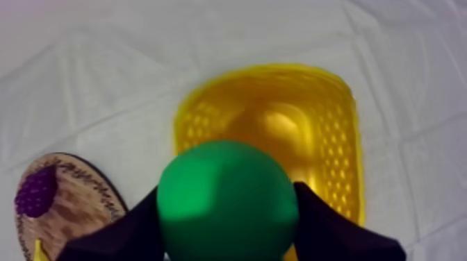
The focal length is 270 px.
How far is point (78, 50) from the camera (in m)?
0.383
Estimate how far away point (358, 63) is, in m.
0.338
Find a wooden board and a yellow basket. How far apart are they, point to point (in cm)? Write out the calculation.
Wooden board: at (88, 207), depth: about 36.6 cm
Yellow basket: at (276, 106), depth: about 34.0 cm
Difference in the image plane: about 32.3 cm
Depth difference = 36.6 - 34.0 = 2.6 cm
Distance = sqrt(difference in the image plane^2 + depth difference^2) = sqrt(32.3^2 + 2.6^2) = 32.4 cm
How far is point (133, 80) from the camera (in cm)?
36.9
